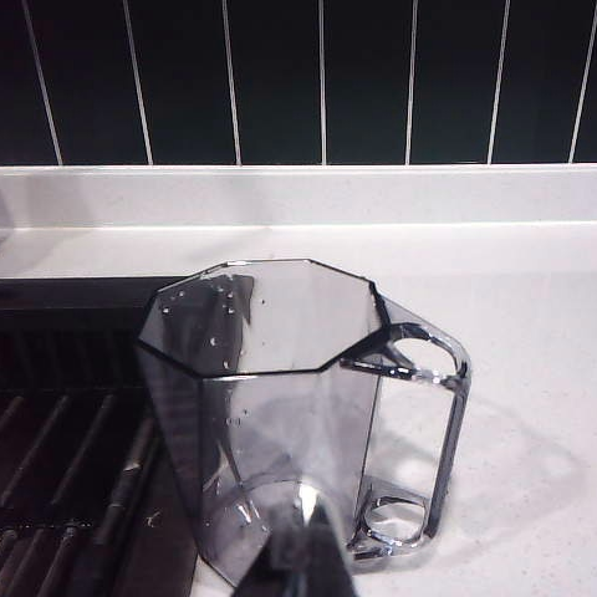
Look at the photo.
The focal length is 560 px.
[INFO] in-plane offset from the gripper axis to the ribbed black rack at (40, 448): left: 20 centimeters / down: 19 centimeters
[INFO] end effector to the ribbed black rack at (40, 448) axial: 19 centimeters
